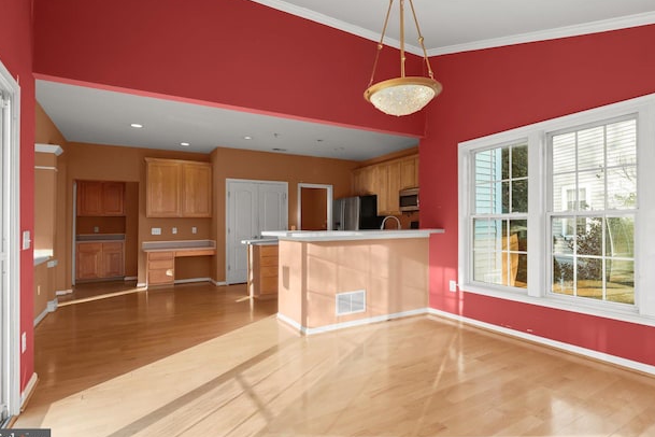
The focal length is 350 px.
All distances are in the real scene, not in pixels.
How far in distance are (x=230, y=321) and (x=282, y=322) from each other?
65 centimetres

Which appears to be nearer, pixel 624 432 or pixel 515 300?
pixel 624 432

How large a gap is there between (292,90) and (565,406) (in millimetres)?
3386

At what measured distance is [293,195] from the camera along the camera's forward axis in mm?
7521

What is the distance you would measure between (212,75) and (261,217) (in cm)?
428

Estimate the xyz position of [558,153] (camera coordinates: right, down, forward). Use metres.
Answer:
(2.23, -0.63, 3.46)

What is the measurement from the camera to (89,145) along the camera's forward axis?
641 centimetres

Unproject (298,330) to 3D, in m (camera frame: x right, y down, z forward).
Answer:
(-0.32, 1.23, 3.85)

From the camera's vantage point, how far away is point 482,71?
4064 millimetres

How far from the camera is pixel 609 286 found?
3127mm

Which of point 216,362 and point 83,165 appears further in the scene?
point 83,165

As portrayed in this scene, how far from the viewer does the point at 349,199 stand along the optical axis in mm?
7580

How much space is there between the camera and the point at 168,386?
255 centimetres

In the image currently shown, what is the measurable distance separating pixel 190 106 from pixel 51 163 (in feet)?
6.93

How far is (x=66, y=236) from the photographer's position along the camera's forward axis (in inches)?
232

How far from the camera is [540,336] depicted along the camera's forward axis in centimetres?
352

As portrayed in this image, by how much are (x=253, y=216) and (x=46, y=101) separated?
370cm

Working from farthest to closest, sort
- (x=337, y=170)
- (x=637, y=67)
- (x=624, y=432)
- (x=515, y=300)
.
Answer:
(x=337, y=170)
(x=515, y=300)
(x=637, y=67)
(x=624, y=432)

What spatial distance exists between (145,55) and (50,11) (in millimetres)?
659

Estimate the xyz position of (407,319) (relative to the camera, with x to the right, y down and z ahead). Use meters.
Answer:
(0.99, 1.25, 4.39)

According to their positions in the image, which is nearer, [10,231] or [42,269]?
[10,231]

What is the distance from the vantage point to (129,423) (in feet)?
6.80

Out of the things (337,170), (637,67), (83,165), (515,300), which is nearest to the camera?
(637,67)
